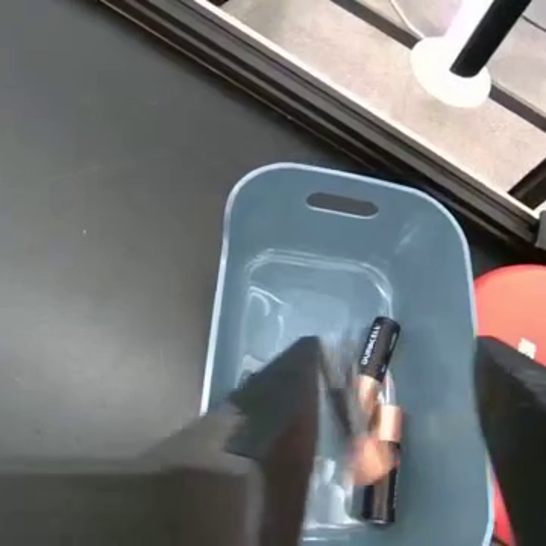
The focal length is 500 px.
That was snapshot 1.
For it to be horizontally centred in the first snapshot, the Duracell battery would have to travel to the left.
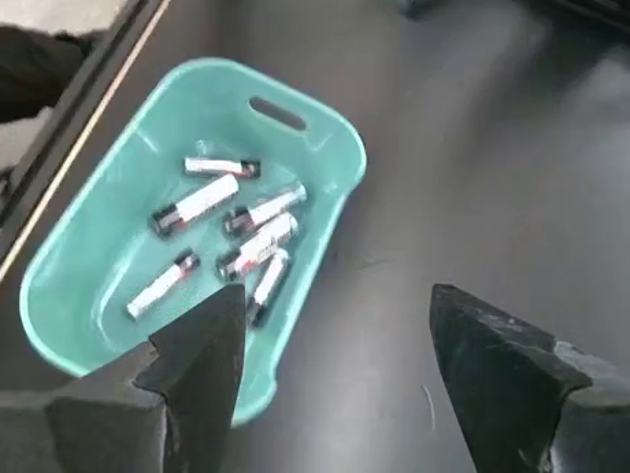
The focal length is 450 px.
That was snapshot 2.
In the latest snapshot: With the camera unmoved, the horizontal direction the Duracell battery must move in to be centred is right.
